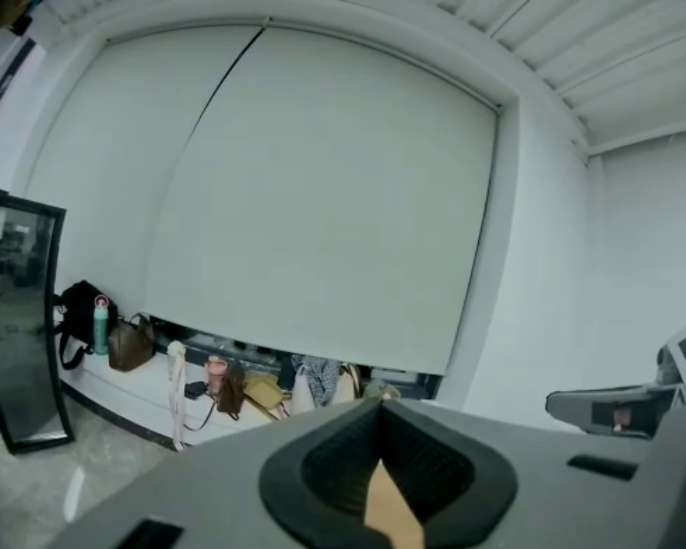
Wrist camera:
Q: Between the spot at (422, 133) and the spot at (266, 405), which is nearer the lens?
Options: the spot at (266, 405) | the spot at (422, 133)
A: the spot at (266, 405)
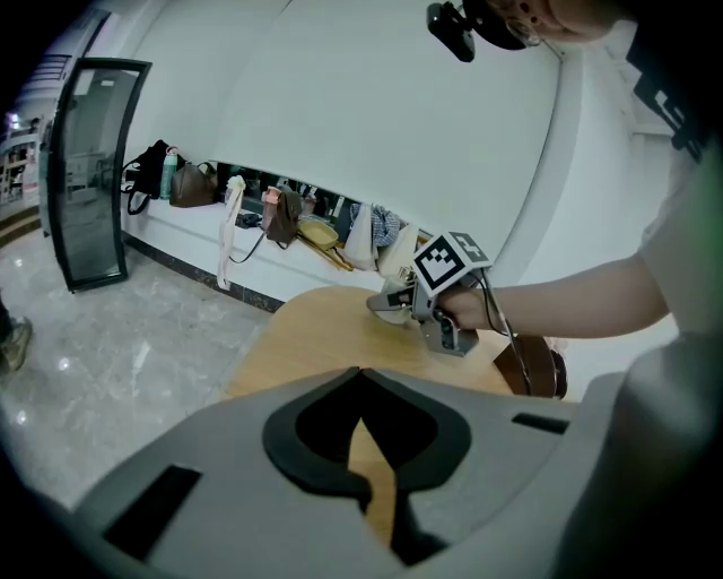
Q: Between the spot at (456, 250) and the spot at (365, 181), which is nearer the lens?
Options: the spot at (365, 181) | the spot at (456, 250)
A: the spot at (456, 250)
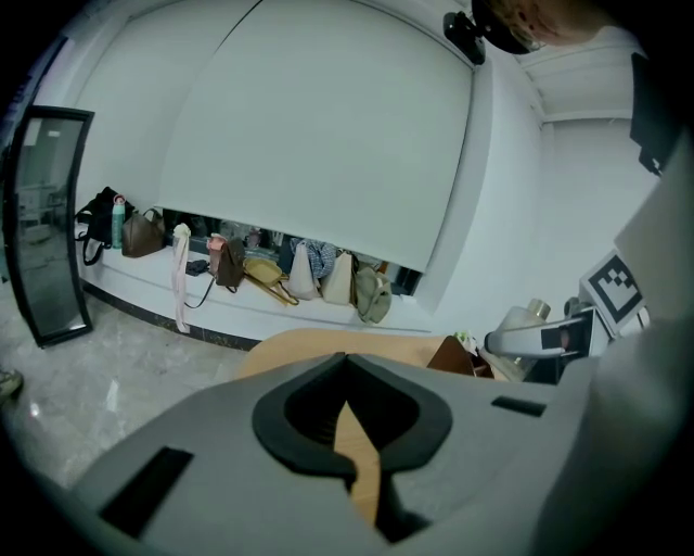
Q: Between the spot at (412, 219) and the spot at (362, 134), which is nearer the lens?
Options: the spot at (362, 134) | the spot at (412, 219)
A: the spot at (362, 134)
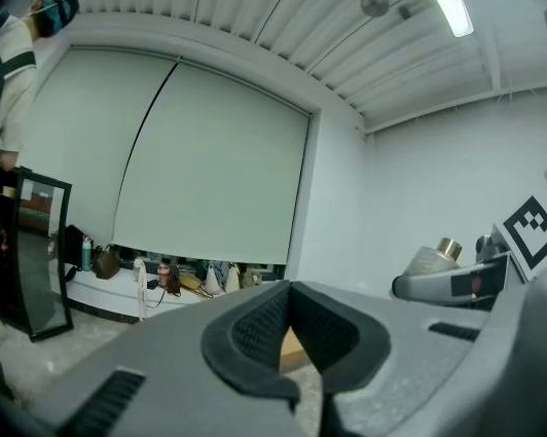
Q: Between the spot at (189, 122) and the spot at (364, 114), which is nearer the lens?
Options: the spot at (189, 122) | the spot at (364, 114)
A: the spot at (189, 122)
